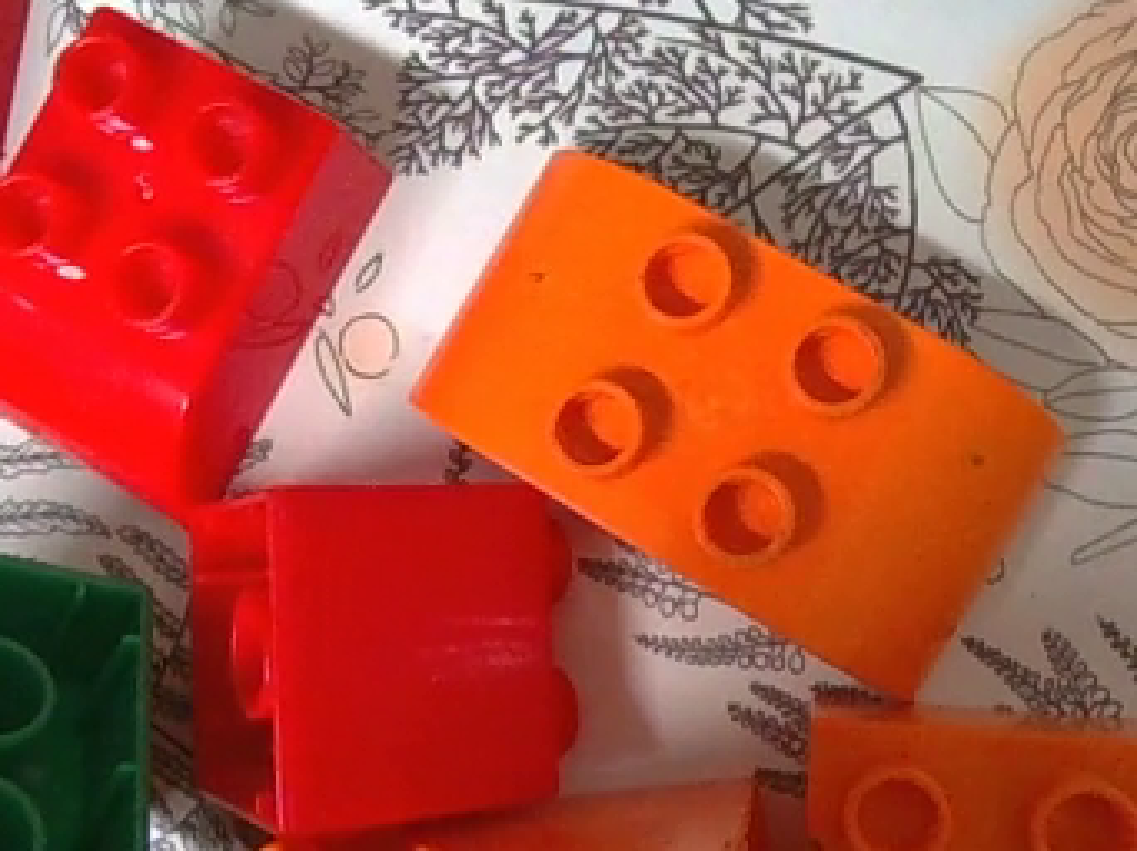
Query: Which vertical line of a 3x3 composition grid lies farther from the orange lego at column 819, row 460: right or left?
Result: left
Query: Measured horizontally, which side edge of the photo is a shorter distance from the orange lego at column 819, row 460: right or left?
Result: right
